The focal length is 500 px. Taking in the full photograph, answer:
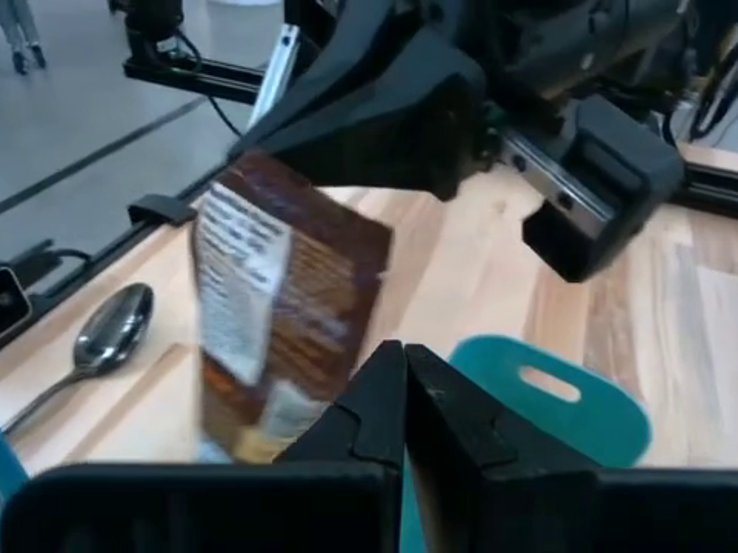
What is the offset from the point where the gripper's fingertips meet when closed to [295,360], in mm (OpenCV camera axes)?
(-29, 5, 34)

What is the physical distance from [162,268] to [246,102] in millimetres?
354

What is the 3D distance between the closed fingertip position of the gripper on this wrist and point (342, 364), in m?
0.032

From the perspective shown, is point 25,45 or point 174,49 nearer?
point 174,49

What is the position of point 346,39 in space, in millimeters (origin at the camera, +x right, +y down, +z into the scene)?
(-8, -83, 175)

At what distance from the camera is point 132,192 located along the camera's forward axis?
1950 mm

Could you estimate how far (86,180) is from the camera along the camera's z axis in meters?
1.993

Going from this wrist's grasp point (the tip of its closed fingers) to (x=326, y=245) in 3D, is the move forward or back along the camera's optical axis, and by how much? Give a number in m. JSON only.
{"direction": "forward", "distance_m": 0.026}

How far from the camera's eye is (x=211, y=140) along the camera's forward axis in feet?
7.652

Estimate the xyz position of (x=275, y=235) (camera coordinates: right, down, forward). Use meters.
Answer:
(-0.027, -0.012, 0.143)

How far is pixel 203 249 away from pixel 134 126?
2564mm

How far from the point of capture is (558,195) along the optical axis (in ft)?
0.533

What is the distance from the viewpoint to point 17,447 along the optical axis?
27.5 centimetres

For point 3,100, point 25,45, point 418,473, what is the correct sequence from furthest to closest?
point 25,45, point 3,100, point 418,473

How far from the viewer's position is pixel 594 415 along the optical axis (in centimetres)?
27.5

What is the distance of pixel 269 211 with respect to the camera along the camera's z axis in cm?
14.5

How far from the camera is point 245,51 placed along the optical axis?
2896 millimetres

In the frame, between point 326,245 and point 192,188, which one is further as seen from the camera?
point 192,188

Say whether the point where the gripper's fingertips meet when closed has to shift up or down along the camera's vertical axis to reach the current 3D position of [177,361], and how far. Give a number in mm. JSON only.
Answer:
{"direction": "down", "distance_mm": 38}

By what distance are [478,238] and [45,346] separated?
0.355 m

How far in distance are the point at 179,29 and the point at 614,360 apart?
662 mm

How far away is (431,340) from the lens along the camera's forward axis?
0.362m

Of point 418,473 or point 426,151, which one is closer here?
point 418,473

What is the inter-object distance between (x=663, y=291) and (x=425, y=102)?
357 mm

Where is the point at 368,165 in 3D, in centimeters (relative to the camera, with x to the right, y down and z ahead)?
(0.0, -3.9, 17.7)

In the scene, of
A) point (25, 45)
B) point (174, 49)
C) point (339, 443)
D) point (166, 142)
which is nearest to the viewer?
point (339, 443)
